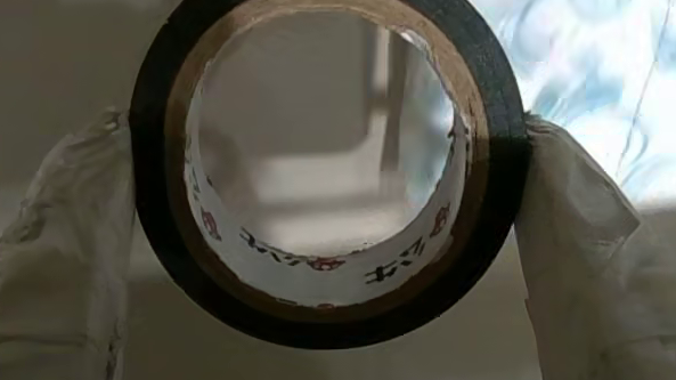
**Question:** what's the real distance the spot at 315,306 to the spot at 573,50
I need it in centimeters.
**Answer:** Approximately 8.5 cm.

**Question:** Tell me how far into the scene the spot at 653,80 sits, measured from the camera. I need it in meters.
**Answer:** Approximately 0.178 m.

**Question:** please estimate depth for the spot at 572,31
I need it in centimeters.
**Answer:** Approximately 16.7 cm.

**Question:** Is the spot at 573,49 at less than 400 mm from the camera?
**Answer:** Yes.

